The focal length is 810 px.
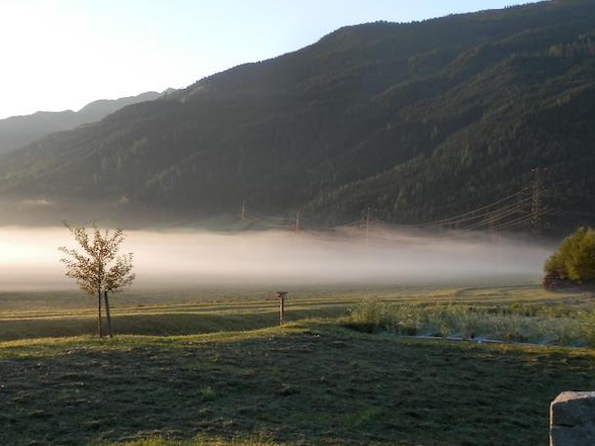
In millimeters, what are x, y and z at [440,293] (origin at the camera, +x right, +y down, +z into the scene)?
(12915, 6388, 72841)

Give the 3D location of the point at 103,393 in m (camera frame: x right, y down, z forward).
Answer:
(-4.60, 4.07, 19.88)

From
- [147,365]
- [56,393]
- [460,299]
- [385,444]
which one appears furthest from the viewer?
[460,299]

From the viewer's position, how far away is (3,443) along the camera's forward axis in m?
15.7

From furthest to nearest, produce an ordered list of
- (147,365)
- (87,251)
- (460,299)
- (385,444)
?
(460,299) > (87,251) > (147,365) > (385,444)

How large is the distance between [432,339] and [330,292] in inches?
1801

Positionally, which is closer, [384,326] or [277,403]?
[277,403]

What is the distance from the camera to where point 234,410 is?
61.9ft

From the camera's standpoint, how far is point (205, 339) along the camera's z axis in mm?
29584

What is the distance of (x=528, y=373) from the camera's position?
83.8ft

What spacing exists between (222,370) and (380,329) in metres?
15.3

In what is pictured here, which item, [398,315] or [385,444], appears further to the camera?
[398,315]

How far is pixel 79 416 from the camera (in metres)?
17.9

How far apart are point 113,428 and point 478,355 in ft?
50.7

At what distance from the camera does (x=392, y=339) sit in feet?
108

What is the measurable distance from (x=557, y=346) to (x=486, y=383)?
10.7 meters

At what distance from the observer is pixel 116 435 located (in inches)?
646

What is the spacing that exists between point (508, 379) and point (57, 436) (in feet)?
44.8

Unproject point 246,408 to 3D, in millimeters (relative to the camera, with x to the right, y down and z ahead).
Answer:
(-1165, 4283, 19113)

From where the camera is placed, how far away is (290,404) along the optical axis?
19888 mm

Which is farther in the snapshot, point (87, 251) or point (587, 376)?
point (87, 251)

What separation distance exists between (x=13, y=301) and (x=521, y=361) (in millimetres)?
49309

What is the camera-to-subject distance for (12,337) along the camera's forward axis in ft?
121
